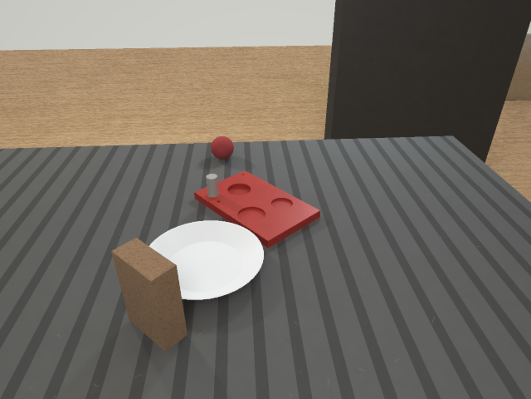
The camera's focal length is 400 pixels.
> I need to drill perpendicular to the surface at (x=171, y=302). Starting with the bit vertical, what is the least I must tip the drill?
90 degrees
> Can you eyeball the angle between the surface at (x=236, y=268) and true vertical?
89 degrees
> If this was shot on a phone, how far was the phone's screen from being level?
58 degrees
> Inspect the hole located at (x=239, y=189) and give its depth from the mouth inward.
0.007 m
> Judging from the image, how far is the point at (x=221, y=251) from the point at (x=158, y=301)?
0.165 m
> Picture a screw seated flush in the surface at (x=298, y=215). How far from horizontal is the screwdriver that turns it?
90 degrees
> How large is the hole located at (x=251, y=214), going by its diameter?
0.040 m
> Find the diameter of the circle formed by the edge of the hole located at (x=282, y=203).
0.032 m
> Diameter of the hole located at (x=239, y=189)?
0.037 m
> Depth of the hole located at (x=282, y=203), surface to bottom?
0.004 m
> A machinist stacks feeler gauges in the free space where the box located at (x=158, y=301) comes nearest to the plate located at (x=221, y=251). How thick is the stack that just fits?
0.008 m
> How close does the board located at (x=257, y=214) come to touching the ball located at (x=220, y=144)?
0.065 m
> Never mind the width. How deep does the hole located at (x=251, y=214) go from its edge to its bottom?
0.004 m
